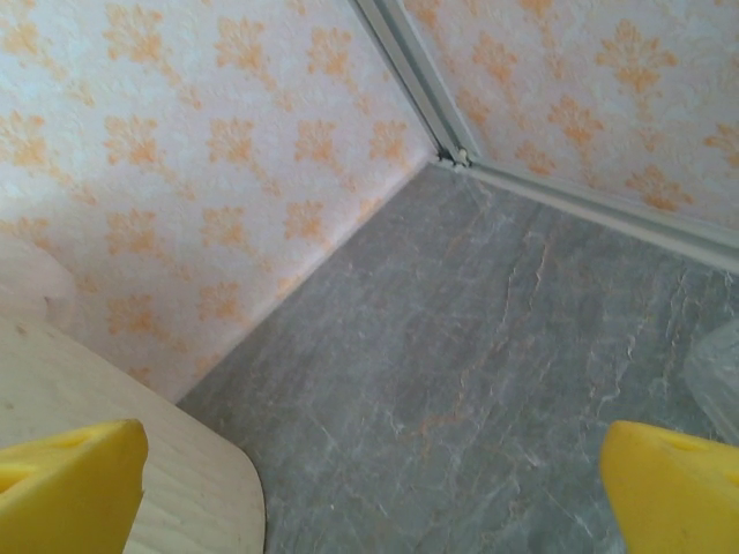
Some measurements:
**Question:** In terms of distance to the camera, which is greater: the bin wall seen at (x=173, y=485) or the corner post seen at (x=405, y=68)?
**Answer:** the corner post

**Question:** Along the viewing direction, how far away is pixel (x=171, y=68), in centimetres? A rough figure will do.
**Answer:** 43 centimetres

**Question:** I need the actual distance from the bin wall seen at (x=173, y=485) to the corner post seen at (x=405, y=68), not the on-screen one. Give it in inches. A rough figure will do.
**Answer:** 18 inches

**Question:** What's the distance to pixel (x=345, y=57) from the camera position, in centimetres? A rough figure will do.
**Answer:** 49 centimetres

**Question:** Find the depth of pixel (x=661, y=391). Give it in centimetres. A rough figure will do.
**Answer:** 26 centimetres

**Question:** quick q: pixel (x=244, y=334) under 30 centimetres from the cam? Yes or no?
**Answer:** no

